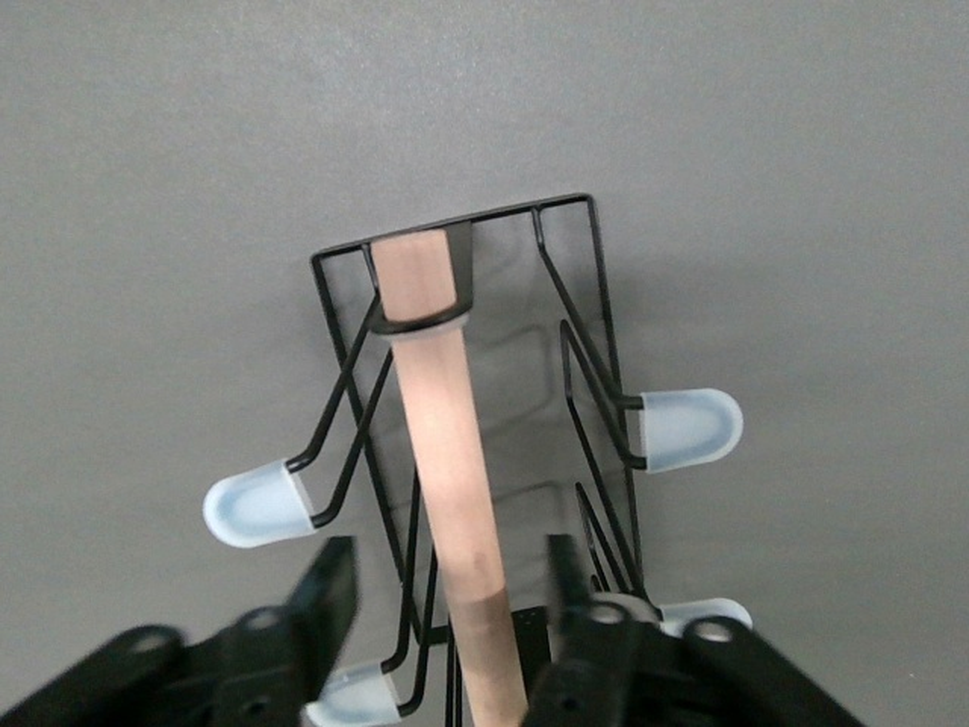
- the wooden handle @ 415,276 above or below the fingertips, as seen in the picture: above
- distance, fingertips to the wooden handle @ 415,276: 100 mm
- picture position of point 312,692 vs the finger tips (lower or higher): lower
